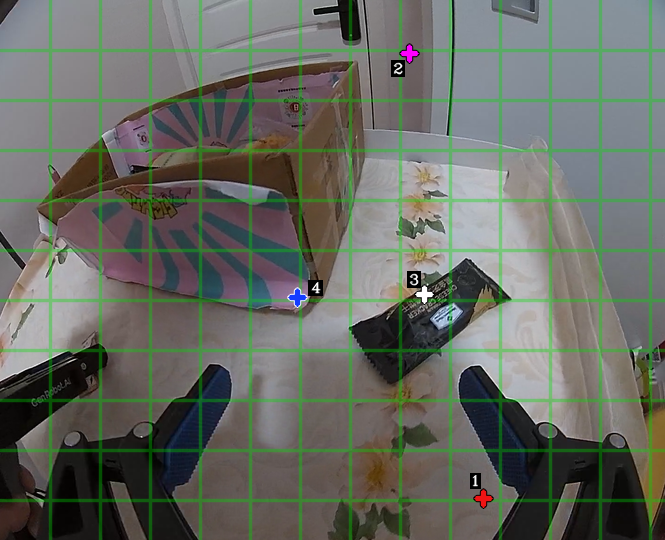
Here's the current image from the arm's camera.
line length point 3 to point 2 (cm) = 98.2
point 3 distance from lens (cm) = 16.1
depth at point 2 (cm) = 75.0
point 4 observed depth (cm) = 16.1
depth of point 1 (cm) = 8.9
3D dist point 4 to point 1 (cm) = 14.7
